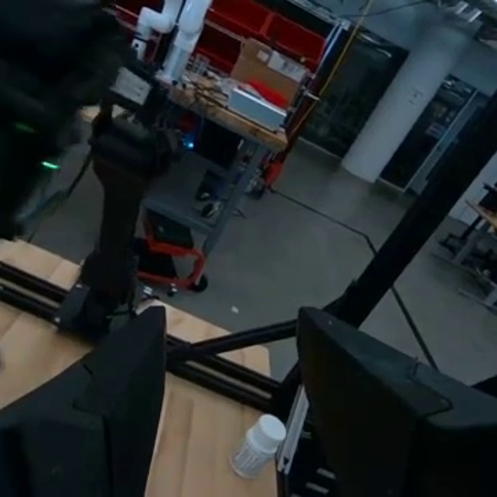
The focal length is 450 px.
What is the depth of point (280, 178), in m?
5.771
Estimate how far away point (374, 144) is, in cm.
603.6
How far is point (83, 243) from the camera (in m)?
2.539
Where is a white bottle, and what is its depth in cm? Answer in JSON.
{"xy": [265, 435], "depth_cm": 63.9}
